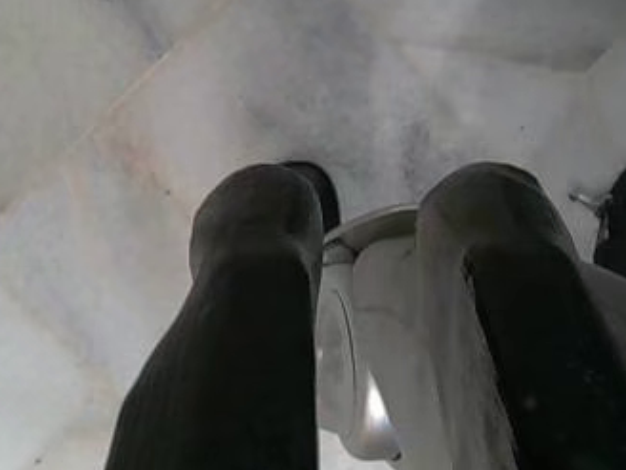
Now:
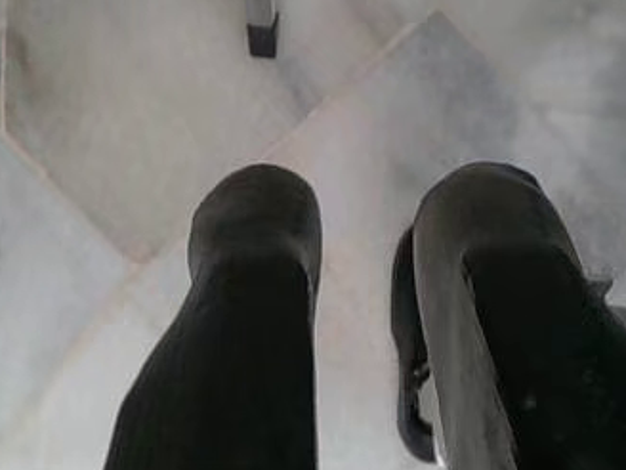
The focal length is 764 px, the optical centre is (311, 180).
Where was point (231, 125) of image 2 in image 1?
[78, 68]
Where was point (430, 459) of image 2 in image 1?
hidden
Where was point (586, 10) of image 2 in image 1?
out of view
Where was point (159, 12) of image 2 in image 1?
out of view
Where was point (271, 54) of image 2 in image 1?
out of view
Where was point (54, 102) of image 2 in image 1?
out of view
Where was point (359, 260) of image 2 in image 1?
hidden
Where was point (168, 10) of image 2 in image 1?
out of view
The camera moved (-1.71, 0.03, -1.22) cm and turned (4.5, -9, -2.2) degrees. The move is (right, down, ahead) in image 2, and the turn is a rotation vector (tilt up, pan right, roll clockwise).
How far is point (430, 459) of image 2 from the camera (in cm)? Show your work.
In image 1: hidden, so can't triangulate
Depth ≈ 60.8 cm
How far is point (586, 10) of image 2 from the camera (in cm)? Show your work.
In image 1: out of view, so can't triangulate
Depth ≈ 59.6 cm
